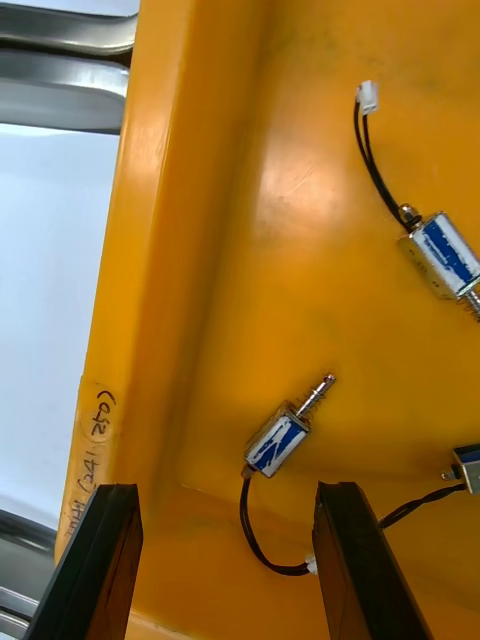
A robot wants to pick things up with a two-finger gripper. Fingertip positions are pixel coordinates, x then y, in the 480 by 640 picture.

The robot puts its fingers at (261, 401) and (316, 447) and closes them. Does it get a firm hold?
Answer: Yes

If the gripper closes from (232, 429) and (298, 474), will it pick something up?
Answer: Yes

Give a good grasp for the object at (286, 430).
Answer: [[261, 389], [328, 446]]

